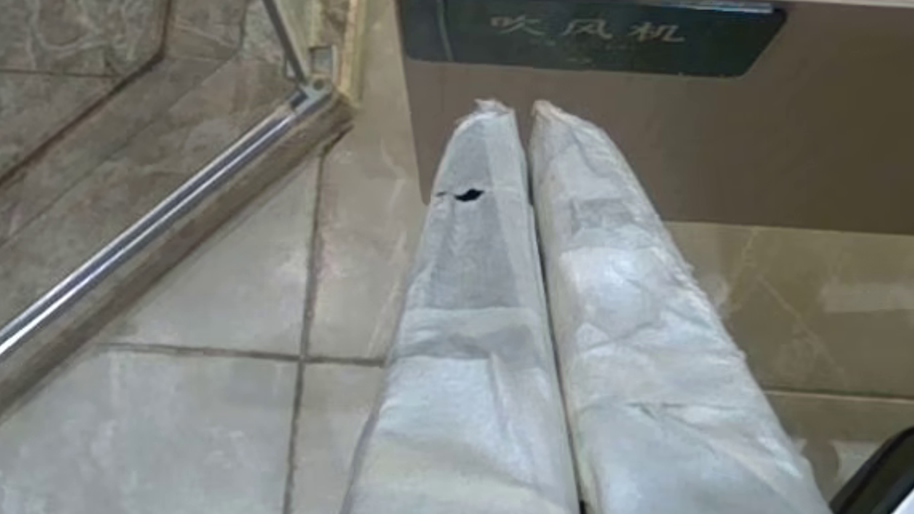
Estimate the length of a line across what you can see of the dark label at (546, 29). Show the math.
True size ≈ 9.1 cm
Endpoints: (399, 21), (770, 42)
Size in pixels = √((770 - 399)² + (42 - 21)²) = 372 px
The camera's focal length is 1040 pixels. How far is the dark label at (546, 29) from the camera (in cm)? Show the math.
Distance = focal length × true size / size in pixels = 1040 × 9.1 / 372 = 25.4 cm
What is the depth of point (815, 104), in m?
0.294
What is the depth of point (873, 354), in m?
0.610
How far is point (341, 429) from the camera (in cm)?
60.0
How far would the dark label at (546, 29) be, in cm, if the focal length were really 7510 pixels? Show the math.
Distance = focal length × true size / size in pixels = 7510 × 9.1 / 372 = 183.7 cm
